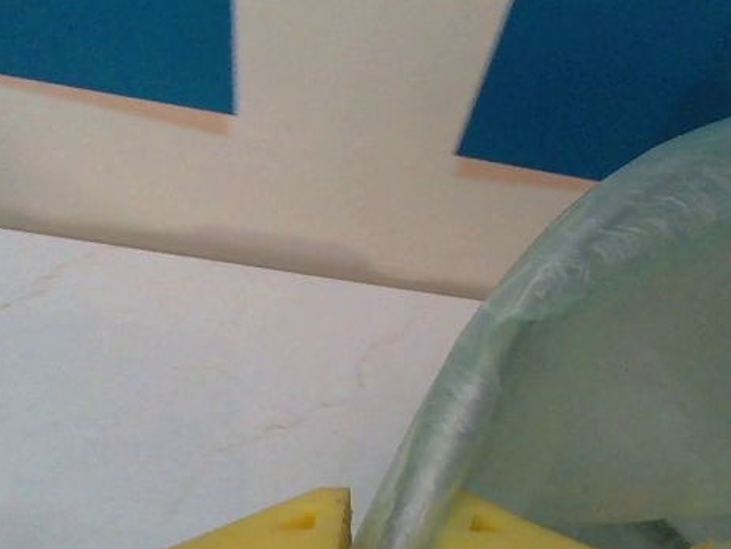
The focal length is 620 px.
What's the depth of point 156,401 in this frame? Tell me briefly.
Answer: Relative to the camera, point 156,401 sits at a depth of 373 mm.
Range to point 609,261? Tell me briefly.
Answer: The distance between the lens and point 609,261 is 108 mm.
Which one's further back, point 378,441 or point 35,504? Tell me briefly.
Answer: Between point 378,441 and point 35,504, the object deeper in the scene is point 378,441.
Does point 363,136 fall at a range of less than 230 mm from the camera? Return a boolean.
Answer: False
